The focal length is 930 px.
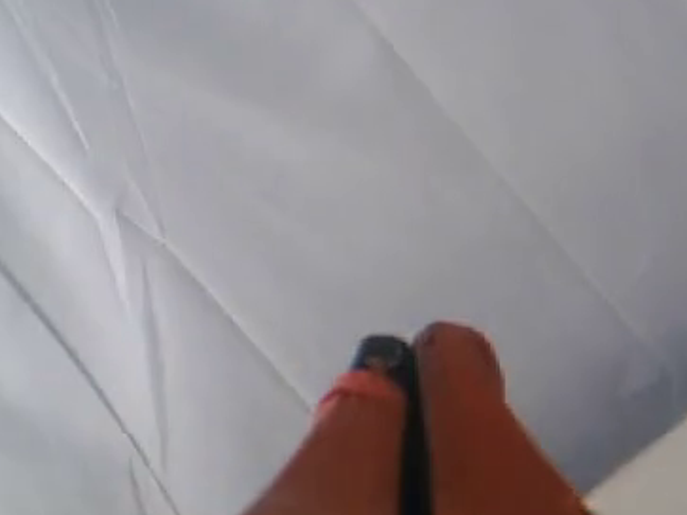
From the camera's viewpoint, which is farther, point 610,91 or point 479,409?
point 610,91

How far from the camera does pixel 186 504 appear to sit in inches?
32.73

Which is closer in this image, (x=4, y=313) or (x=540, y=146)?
(x=540, y=146)

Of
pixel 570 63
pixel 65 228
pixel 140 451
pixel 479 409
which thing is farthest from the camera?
pixel 140 451

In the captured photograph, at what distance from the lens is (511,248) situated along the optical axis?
747 mm

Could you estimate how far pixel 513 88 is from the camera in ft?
2.329

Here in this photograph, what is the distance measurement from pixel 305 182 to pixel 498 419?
0.653 m

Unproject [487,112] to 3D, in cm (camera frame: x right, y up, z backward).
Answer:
(11.2, 11.3, -71.7)

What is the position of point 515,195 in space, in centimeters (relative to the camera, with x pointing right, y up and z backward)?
(13.7, 4.8, -73.5)

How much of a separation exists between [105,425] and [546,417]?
36.4cm

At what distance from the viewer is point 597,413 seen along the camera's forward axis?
0.769m

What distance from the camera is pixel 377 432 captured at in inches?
3.65

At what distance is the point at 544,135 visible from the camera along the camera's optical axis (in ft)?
2.360

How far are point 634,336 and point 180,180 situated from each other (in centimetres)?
38.4

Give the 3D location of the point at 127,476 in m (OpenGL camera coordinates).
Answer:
(-0.178, -0.180, -0.829)

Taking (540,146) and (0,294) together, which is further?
(0,294)

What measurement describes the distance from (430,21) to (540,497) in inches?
25.57

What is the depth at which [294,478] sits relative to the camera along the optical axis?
0.085m

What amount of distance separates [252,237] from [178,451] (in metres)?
0.197

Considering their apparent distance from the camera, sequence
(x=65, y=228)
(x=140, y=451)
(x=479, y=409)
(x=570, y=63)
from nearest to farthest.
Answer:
(x=479, y=409) → (x=570, y=63) → (x=65, y=228) → (x=140, y=451)

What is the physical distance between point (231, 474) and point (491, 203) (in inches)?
12.43

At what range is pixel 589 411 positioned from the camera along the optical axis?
0.769 m

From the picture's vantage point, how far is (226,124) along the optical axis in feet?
2.390
